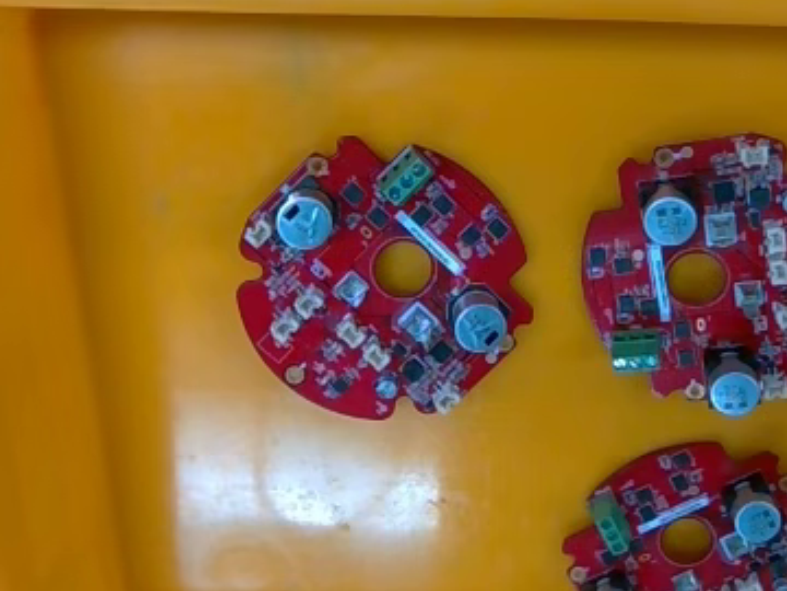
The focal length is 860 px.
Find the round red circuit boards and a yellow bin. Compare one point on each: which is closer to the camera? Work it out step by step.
Round red circuit boards: at (383, 279), depth: about 28.1 cm
Yellow bin: at (263, 530), depth: about 32.0 cm
Compare the depths: 28.1 < 32.0
Closer to the camera: round red circuit boards
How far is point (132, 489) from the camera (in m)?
0.313
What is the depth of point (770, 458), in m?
0.308
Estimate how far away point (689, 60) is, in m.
0.263
